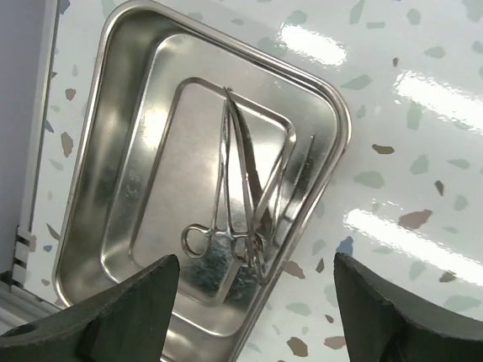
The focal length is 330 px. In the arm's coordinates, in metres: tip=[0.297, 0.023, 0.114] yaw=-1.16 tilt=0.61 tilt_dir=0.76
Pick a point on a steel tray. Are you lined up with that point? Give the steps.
Steel tray: at (143, 126)
Spot straight below the gripper: (293, 203)
Error right in the picture ≈ -0.118 m
Error up in the picture ≈ 0.054 m
Picture right, in the arm's axes = (cos(yaw), sin(yaw)) = (cos(-1.16), sin(-1.16)) = (0.399, -0.917)
Picture up, in the arm's axes = (-sin(yaw), cos(yaw)) = (0.917, 0.399)
Move = error right · picture right + error up · picture up = -0.118 · (0.399, -0.917) + 0.054 · (0.917, 0.399) = (0.002, 0.130) m
Target = tip + move = (0.297, 0.023) + (0.002, 0.130) = (0.299, 0.153) m
Distance to move = √(0.002² + 0.130²) = 0.130 m
Lined up (within 0.02 m)? 0.130 ≥ 0.02, so no
